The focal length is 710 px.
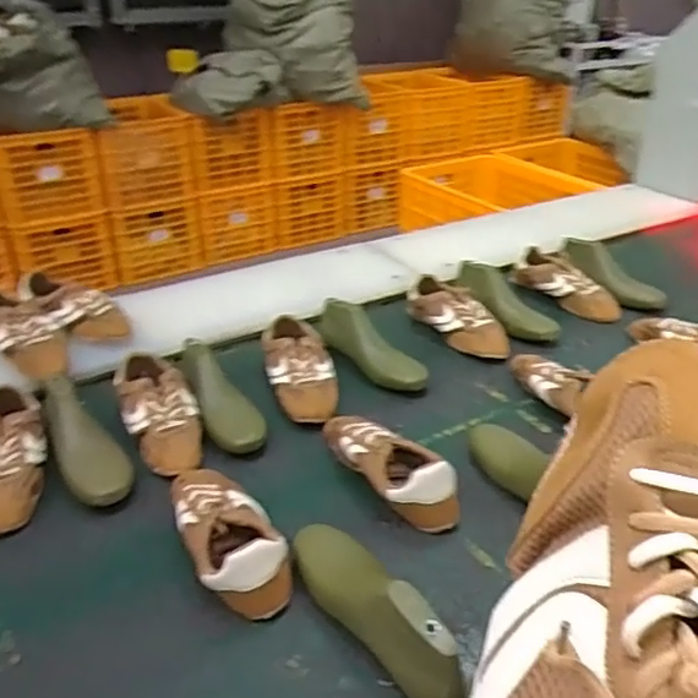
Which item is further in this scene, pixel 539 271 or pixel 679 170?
pixel 679 170

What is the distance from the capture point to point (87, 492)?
96.4 cm

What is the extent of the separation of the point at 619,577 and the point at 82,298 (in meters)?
1.244

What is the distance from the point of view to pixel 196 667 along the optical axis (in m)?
0.776

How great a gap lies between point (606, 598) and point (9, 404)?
105.1 centimetres

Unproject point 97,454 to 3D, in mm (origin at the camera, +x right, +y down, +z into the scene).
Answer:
(-367, 154, 1028)

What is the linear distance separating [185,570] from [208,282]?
0.662 m

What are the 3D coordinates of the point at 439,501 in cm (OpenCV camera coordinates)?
(11.7, 19.8, 91.8)

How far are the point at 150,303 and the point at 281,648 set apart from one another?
0.719 metres

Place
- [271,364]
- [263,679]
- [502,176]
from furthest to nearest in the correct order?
[502,176], [271,364], [263,679]

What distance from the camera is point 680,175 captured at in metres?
2.077

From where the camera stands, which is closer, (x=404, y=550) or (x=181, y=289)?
(x=404, y=550)

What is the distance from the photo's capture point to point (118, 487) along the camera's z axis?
96.1cm

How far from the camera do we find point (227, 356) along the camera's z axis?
1.185 meters

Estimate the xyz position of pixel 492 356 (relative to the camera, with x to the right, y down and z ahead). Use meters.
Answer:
(0.264, 0.015, 1.297)

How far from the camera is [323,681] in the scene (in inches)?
29.21

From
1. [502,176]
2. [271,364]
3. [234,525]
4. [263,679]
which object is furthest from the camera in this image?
[502,176]

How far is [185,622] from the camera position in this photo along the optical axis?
0.821 m

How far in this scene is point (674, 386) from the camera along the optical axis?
27.5cm

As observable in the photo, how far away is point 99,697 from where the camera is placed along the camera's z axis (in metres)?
0.740

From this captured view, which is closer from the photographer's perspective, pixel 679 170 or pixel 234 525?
pixel 234 525

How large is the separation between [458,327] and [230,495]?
2.019ft

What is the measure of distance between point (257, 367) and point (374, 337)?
0.219m
